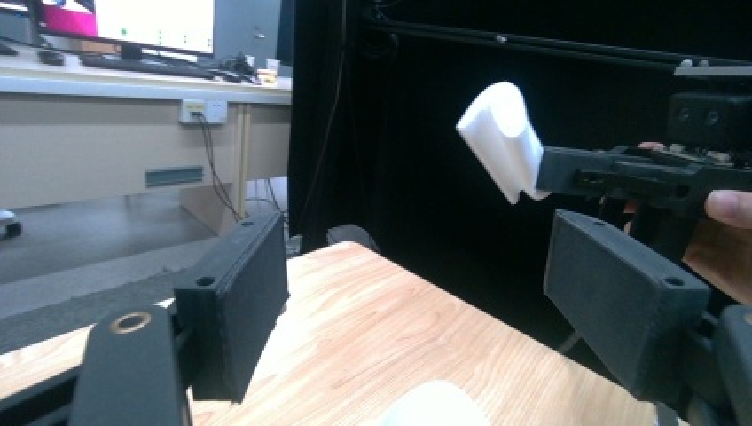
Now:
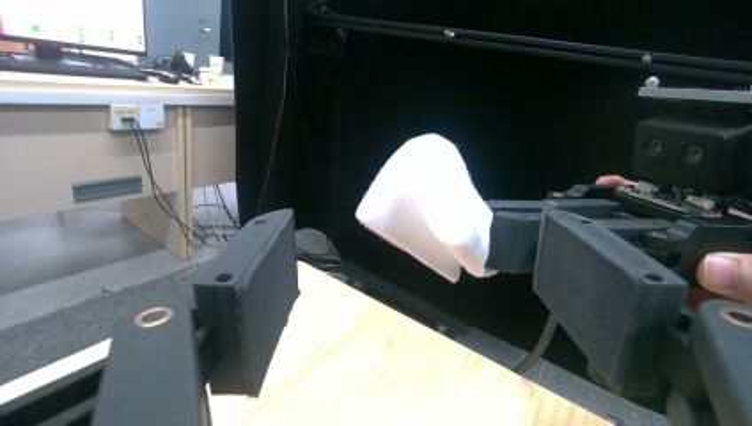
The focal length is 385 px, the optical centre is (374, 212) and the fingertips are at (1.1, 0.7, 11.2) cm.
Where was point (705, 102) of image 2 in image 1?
[723, 76]
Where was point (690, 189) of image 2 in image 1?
[710, 146]
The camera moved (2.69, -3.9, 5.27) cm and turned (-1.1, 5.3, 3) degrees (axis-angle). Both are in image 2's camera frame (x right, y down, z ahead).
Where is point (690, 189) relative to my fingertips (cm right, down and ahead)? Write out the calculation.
In image 1: (710, 146)
Lens distortion: small
With the camera's turn undone = (710, 146) rotated by (1.1, -5.3, -3) degrees = (649, 128)
Parallax in y = 128 - 189 = -61 px
Pixels from centre = 128 - 212 = -84 px
Depth = (focal length * move down - pixels from centre * move ahead) / parallax = (385 * (-3.9) - (-84) * 5.27) / (-61) = (-1501.5 - (-442.68)) / (-61) = -1058.82 / (-61) = 17.4 cm
Right of the camera: about 14.5 cm
Down from the camera: about -1.1 cm
Offset = (right, down, depth) - fingertips = (14.5, -1.1, 17.4) - (1.1, 0.7, 11.2) = (13.4, -1.8, 6.2) cm
Is that point where the fingertips would close? no
